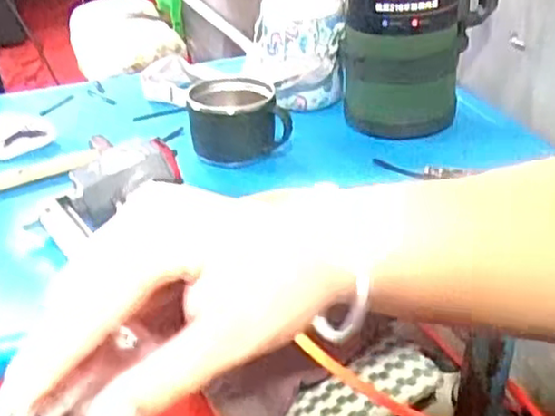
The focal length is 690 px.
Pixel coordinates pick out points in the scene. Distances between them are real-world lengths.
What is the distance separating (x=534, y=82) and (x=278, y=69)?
1.141 feet

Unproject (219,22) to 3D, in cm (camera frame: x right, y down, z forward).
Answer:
(-19.7, -63.3, 235.6)

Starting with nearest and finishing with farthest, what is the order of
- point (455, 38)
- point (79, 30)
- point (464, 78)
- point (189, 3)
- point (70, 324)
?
point (70, 324) < point (455, 38) < point (464, 78) < point (79, 30) < point (189, 3)

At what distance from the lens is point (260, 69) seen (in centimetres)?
99.8

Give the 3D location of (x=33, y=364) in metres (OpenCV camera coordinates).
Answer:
(-0.236, 0.152, 0.665)

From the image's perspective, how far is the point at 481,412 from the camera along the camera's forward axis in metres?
1.03

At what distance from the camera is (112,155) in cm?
80.8

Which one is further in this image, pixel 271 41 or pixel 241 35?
pixel 241 35

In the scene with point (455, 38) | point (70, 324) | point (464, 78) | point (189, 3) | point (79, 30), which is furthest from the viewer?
point (189, 3)

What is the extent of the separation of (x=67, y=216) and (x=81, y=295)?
0.09m

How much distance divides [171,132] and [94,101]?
0.660 feet

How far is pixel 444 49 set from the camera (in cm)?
87.2

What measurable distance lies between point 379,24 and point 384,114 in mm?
135

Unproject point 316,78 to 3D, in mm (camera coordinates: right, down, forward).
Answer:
(54, -182, 972)

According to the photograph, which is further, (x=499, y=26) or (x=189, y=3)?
(x=189, y=3)

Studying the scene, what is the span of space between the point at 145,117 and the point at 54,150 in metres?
0.15

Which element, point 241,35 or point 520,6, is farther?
point 241,35

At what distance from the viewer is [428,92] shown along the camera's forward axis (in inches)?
35.72

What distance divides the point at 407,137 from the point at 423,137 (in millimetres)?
21

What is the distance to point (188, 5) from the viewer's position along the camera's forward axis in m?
2.62

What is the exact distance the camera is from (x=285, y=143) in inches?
34.09

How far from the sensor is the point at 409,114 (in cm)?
92.4

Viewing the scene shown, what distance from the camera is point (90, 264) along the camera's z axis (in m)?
0.66
